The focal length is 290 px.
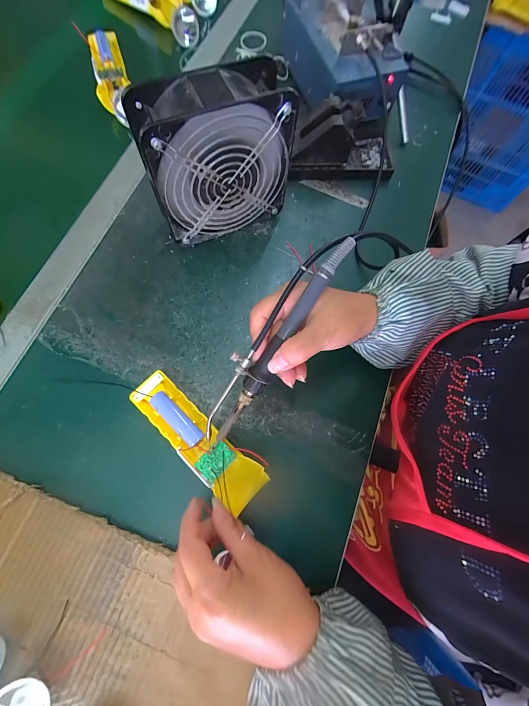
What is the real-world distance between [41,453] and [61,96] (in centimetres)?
101.0

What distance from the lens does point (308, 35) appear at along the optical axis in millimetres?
415

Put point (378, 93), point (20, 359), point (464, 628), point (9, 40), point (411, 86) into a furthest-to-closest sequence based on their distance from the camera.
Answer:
point (9, 40) > point (411, 86) > point (378, 93) > point (20, 359) > point (464, 628)

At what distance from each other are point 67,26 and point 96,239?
828 mm

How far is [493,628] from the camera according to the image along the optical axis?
165mm

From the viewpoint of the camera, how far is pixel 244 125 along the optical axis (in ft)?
0.83

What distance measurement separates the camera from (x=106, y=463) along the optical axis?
0.30m

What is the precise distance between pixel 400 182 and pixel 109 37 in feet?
1.68

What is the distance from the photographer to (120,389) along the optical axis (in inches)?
12.38

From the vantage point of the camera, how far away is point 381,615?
13.45 inches

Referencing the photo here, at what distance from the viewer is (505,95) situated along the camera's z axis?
0.98m

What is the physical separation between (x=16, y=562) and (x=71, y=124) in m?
1.12

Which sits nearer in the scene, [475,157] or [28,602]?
[28,602]

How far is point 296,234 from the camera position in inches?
15.28

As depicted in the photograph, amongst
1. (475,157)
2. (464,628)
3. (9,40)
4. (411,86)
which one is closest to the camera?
(464,628)

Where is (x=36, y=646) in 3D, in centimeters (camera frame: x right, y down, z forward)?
(-19.3, 24.8, 24.3)

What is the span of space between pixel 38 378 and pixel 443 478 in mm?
396

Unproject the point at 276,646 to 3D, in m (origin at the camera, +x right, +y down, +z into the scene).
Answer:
(0.007, 0.185, 0.181)

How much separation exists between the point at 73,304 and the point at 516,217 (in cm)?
164.0

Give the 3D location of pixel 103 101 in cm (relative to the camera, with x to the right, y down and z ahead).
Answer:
(-23.0, -36.0, 41.1)

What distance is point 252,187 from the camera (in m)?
0.32

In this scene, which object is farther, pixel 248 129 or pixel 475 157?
pixel 475 157
